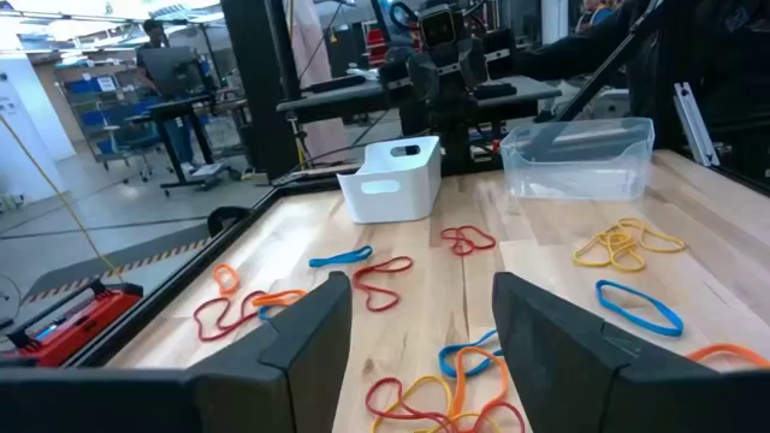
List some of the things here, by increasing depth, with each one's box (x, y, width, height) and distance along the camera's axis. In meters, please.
1. orange rubber band: [686, 344, 84, 24], 0.267 m
2. orange rubber band: [449, 346, 60, 73], 0.277 m
3. blue rubber band: [596, 280, 87, 57], 0.311 m
4. red rubber band: [353, 256, 61, 57], 0.468 m
5. red rubber band: [442, 225, 55, 31], 0.482 m
6. blue rubber band: [308, 245, 65, 23], 0.502 m
7. orange rubber band: [212, 263, 27, 33], 0.539 m
8. white plastic basket: [338, 136, 104, 88], 0.551 m
9. clear plastic bin: [500, 118, 154, 82], 0.677 m
10. black standing desk: [126, 95, 119, 100], 3.840 m
11. computer monitor: [137, 47, 68, 50], 3.880 m
12. office chair: [103, 103, 58, 79], 4.943 m

